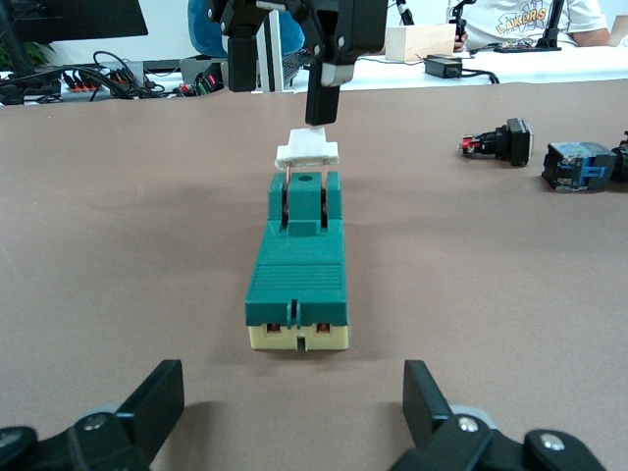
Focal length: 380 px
From the tips of the fingers, how far is it to the load switch at (296,268), in m?
Approx. 0.051 m.
